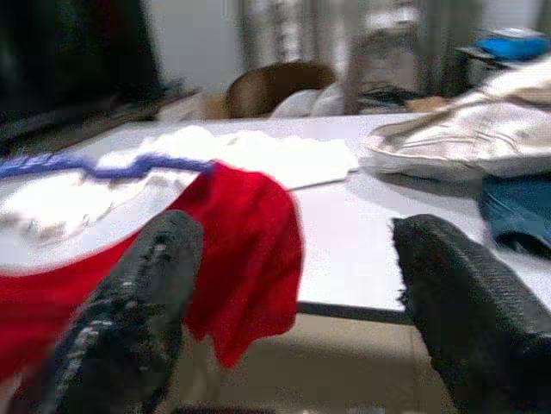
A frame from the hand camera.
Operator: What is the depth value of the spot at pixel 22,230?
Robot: Close to 503 millimetres.
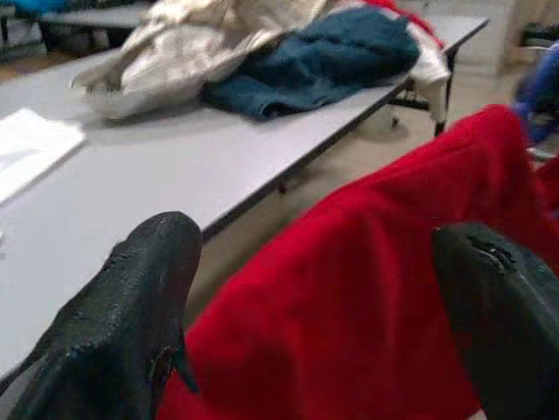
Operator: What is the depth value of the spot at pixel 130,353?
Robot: Close to 62 millimetres.
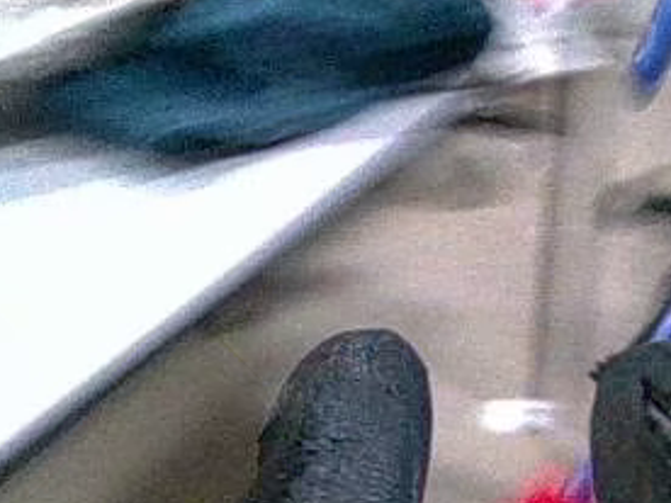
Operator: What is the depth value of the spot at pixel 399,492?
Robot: Close to 70 millimetres.
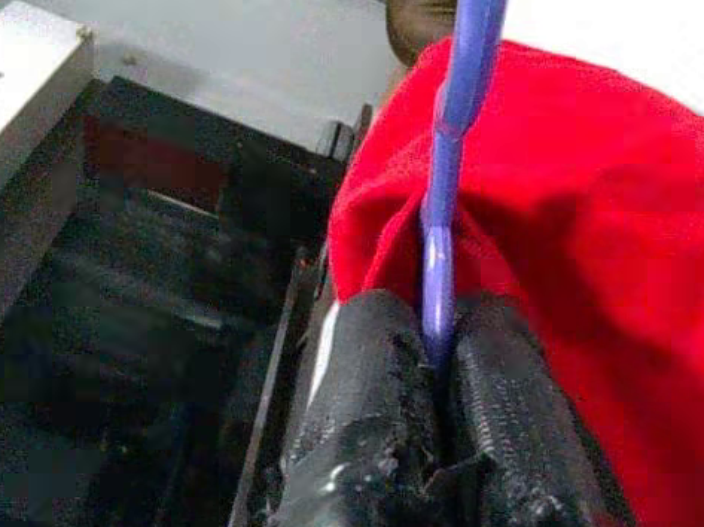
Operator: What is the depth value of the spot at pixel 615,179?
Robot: Close to 117 millimetres.
